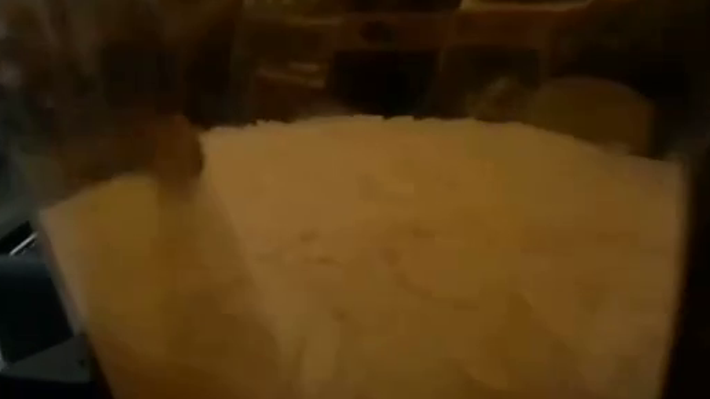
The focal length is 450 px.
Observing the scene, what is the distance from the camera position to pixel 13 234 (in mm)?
289

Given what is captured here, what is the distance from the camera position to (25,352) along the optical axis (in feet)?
0.862

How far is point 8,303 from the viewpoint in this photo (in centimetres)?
24.7

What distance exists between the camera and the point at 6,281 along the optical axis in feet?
0.796
